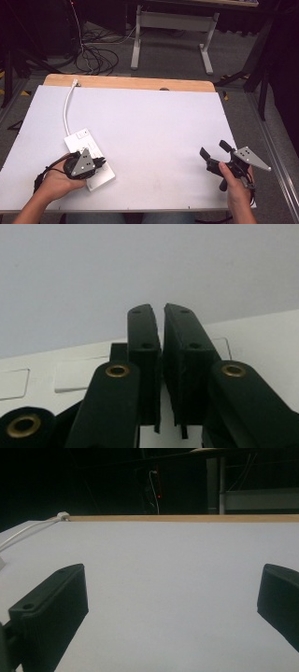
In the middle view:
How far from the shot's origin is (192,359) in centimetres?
8.2

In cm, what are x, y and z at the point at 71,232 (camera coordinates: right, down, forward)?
(-6.3, -8.4, 22.3)

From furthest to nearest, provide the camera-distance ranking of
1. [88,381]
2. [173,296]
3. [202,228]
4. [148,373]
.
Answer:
[202,228] > [173,296] > [88,381] > [148,373]

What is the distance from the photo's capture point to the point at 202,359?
3.24 inches

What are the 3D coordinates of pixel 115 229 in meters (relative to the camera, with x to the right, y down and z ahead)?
(-0.026, -0.081, 0.211)

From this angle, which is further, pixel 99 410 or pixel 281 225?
pixel 281 225

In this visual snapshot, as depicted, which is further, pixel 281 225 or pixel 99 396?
pixel 281 225

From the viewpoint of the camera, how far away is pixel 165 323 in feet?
0.350

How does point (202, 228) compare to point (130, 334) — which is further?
point (202, 228)

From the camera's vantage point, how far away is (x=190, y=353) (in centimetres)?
8.1

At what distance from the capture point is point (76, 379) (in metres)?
0.122

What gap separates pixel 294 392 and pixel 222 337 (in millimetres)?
33

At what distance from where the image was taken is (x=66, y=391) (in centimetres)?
12.1

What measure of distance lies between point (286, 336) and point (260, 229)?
0.310 ft

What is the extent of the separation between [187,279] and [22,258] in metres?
0.139

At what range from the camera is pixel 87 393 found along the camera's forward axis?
6.7 cm

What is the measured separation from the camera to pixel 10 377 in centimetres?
13.4

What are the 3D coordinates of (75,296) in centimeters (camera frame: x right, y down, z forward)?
(-4.9, -2.7, 18.3)

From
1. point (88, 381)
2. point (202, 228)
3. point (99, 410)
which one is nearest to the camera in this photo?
point (99, 410)

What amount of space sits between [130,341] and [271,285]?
0.100 m

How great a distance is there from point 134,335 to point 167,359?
0.055 feet

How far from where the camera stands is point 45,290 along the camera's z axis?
0.193 meters

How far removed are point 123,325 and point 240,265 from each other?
77 mm
